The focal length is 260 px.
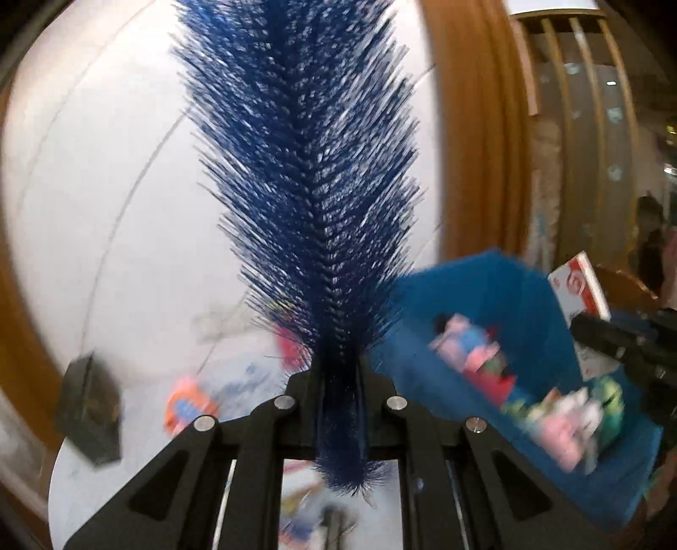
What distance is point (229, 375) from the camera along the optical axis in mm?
678

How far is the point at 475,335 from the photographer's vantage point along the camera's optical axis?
1.409 feet

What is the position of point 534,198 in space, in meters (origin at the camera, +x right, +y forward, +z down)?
(0.886, 0.869, -0.392)

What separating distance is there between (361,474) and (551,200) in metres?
1.373

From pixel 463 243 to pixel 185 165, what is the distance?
861mm

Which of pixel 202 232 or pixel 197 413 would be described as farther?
pixel 202 232

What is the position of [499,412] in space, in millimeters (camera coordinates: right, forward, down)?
(163, 202, 127)

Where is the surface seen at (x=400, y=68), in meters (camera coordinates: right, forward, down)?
(0.188, 0.552, -0.645)

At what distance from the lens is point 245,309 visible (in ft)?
2.316

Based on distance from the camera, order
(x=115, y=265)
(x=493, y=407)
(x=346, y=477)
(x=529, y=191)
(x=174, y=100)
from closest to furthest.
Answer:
(x=346, y=477), (x=493, y=407), (x=174, y=100), (x=115, y=265), (x=529, y=191)

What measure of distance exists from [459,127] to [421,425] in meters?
0.848

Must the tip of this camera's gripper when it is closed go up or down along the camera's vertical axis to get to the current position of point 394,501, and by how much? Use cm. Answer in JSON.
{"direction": "down", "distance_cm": 35.4}

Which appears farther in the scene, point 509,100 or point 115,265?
point 509,100

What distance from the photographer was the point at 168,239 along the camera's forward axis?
55.3cm

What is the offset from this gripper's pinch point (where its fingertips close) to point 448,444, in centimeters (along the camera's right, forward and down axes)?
(3.3, -6.9, 1.2)

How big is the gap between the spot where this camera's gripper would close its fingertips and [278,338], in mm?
687

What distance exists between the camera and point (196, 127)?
18.72 inches

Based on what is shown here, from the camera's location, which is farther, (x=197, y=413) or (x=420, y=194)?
(x=420, y=194)

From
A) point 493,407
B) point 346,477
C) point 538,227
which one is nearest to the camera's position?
point 346,477

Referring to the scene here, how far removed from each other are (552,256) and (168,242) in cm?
162.9

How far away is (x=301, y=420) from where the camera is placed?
0.073 m

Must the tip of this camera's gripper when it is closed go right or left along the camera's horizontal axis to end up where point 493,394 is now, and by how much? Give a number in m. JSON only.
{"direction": "right", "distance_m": 0.253}

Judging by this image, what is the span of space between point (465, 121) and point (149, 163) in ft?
2.958

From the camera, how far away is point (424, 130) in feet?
2.307

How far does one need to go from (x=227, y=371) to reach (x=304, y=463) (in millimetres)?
414

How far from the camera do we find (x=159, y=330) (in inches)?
24.37

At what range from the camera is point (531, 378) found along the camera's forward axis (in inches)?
19.04
